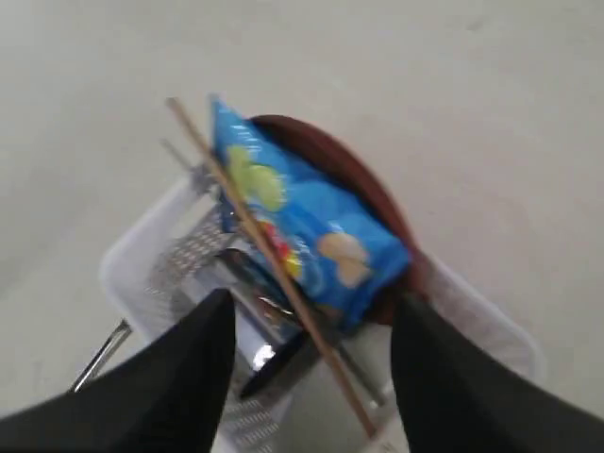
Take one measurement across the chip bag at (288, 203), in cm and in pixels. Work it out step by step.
True size ≈ 12.7 cm
Edge pixels: (214, 129), (376, 291)
Apparent size = √((376 − 214)² + (291 − 129)²) = 229 px
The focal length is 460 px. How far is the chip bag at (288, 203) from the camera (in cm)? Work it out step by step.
Depth = focal length × true size ÷ apparent size = 460 × 12.7 ÷ 229 = 25.5 cm
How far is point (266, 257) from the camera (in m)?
0.29
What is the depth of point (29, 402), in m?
0.36
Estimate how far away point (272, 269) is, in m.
0.29
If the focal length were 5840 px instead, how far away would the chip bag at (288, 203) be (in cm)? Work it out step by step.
Depth = focal length × true size ÷ apparent size = 5840 × 12.7 ÷ 229 = 323.9 cm
